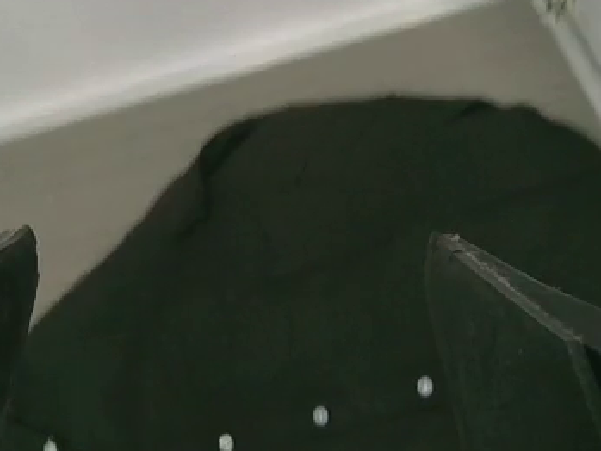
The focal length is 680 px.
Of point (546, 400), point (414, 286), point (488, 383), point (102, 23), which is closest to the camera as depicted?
point (546, 400)

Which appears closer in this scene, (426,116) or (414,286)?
(414,286)

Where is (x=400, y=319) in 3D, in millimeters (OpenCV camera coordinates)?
(84, 79, 593)

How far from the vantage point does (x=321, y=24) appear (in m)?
0.767

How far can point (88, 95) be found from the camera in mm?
793

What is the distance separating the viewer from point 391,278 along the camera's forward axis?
2.000ft

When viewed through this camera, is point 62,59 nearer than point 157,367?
No

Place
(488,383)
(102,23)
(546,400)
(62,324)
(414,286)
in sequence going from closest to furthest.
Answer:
(546,400), (488,383), (414,286), (62,324), (102,23)

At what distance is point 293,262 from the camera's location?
2.075 ft

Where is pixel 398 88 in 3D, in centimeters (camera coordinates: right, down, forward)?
(10.4, -14.6, 72.0)

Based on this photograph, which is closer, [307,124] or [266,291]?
[266,291]

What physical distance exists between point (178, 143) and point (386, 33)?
0.872 ft

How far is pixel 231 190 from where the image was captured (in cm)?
66.9

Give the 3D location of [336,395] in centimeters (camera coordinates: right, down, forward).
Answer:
(2.8, 13.9, 57.4)

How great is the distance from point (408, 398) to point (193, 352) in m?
0.190

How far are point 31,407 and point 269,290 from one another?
0.245 metres

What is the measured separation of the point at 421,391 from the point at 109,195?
1.256ft

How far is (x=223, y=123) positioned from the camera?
743 millimetres

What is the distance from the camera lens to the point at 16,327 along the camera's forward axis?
0.136 m

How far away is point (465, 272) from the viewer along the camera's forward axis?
126 millimetres

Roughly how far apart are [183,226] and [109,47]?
0.803 feet

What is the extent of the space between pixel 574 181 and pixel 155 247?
15.39 inches

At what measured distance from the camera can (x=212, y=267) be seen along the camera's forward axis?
64.3 cm
